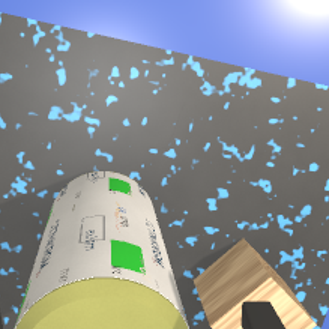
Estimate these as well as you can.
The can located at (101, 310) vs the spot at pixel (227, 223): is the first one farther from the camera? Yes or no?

no

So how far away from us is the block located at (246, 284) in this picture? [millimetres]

244 millimetres

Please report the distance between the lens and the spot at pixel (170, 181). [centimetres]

25.8 centimetres

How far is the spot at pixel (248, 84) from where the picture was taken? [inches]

9.7 inches

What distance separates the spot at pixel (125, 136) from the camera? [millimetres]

244 millimetres

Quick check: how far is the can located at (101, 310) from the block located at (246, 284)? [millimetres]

129 millimetres

